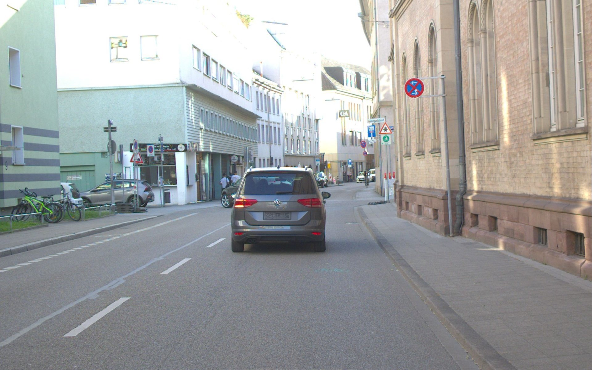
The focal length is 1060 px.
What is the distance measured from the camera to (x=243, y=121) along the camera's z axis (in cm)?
7663

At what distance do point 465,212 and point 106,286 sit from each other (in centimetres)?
951

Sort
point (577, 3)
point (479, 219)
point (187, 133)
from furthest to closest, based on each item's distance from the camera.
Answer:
point (187, 133) → point (479, 219) → point (577, 3)

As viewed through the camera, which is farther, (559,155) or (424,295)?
(559,155)

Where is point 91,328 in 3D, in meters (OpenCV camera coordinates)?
(-1.96, 1.41, 10.21)

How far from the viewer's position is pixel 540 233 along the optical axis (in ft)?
50.0

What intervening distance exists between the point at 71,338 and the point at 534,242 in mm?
8364

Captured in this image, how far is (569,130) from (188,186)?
43450 mm

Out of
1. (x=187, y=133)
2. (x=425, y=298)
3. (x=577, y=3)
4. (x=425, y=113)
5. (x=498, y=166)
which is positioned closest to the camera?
(x=425, y=298)

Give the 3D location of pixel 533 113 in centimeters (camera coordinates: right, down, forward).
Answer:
(357, -100, 1573)

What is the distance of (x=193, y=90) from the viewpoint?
5612 cm

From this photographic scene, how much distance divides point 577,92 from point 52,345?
304 inches

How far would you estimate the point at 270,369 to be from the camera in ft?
26.6

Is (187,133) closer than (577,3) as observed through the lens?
No

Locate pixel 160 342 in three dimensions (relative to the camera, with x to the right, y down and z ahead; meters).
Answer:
(-1.19, 1.41, 9.36)

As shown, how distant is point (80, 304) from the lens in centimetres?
1220

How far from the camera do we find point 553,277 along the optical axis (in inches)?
514

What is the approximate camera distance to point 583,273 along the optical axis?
12707 mm

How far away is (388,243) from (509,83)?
5386mm

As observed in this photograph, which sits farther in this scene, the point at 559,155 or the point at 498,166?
the point at 498,166

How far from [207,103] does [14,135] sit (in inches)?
987

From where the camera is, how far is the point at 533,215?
618 inches

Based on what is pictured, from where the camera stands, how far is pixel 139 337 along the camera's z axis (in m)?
9.66
